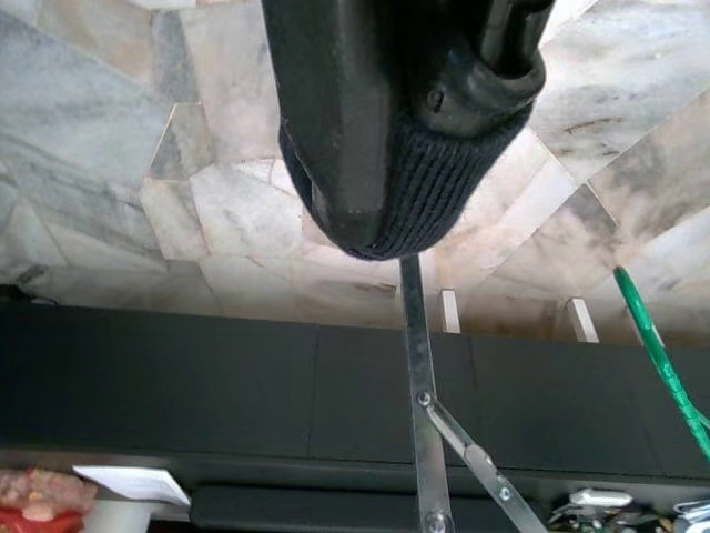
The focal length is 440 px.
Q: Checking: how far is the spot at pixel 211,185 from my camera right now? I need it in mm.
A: Around 1026mm.
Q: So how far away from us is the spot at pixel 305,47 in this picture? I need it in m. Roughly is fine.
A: Close to 0.08m.
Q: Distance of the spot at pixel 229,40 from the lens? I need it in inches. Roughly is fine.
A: It's 31in away.
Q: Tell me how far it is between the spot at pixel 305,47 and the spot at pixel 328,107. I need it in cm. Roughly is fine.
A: They're about 1cm apart.
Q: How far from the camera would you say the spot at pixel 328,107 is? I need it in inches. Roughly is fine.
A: I'd say 3in.
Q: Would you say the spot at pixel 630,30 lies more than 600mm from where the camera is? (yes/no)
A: Yes
